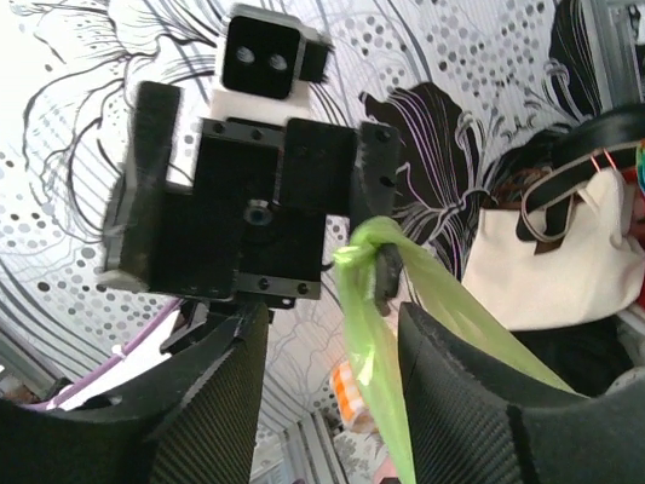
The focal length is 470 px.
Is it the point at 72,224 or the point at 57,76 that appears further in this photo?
the point at 72,224

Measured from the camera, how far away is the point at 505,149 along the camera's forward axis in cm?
80.6

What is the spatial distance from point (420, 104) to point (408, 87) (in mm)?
34

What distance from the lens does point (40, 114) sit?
1.966 feet

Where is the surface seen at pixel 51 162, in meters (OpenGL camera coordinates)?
(-0.357, 0.104, -0.622)

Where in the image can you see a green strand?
(369, 317)

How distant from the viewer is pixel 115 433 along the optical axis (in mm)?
49

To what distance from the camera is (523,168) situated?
829 millimetres

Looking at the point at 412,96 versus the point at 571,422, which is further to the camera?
the point at 412,96

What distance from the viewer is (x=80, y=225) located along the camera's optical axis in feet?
2.171

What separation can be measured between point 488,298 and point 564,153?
0.850 ft

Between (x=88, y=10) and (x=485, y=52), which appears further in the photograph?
(x=485, y=52)

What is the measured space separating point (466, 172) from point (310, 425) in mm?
540

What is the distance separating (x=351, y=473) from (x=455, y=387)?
29.72 inches

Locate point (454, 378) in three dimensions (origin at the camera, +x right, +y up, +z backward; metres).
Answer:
(0.024, -0.024, -0.083)

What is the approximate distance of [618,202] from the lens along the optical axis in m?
0.607

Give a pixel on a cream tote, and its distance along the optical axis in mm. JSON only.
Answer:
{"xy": [560, 257], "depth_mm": 689}

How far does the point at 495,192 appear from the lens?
81.7 cm

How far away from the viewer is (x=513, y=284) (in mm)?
743
